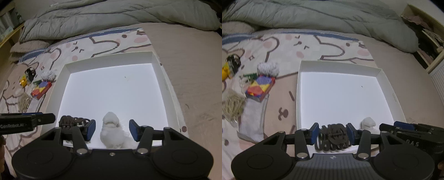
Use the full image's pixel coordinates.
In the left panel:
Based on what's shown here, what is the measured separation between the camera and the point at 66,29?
1.862 feet

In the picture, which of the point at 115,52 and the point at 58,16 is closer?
the point at 115,52

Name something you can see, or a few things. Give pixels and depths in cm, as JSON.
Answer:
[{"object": "white shallow box", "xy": [156, 61], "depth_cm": 26.7}, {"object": "colourful puzzle box", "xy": [41, 90], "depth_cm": 32.7}]

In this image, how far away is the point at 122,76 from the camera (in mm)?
313

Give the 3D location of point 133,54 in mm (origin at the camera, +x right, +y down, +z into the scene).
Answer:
(66, -132, 306)

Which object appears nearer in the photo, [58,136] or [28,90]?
[58,136]

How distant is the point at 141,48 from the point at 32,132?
0.51 meters

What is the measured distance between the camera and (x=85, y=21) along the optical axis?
0.55m

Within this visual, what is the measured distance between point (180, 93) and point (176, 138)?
0.813ft

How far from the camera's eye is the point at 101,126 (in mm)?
241

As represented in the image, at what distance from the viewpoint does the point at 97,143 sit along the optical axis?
220 mm

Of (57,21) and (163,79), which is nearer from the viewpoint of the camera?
(163,79)

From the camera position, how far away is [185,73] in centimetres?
29.6

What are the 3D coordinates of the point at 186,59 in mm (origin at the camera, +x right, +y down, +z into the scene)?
(304, -154, 331)

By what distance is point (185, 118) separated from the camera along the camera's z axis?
0.22 metres

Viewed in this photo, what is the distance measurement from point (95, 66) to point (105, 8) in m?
0.53

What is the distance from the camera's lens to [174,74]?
303mm

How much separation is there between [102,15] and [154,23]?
1.175 feet
